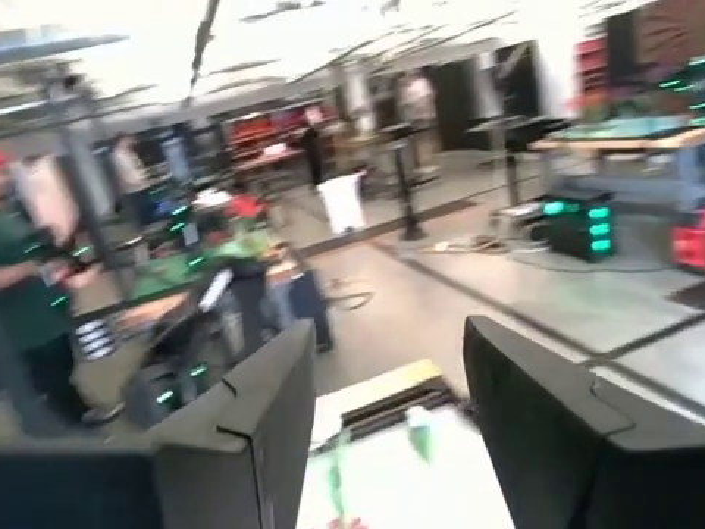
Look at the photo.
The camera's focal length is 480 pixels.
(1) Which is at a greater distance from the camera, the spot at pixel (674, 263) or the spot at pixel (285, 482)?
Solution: the spot at pixel (674, 263)
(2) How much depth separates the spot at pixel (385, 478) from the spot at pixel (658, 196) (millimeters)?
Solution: 2605 mm
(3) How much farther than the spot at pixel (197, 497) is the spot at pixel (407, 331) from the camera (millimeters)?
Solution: 3360 mm
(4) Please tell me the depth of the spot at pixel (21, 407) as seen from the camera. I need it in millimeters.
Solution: 742 mm
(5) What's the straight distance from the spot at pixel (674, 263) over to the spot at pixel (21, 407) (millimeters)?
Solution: 3978 mm
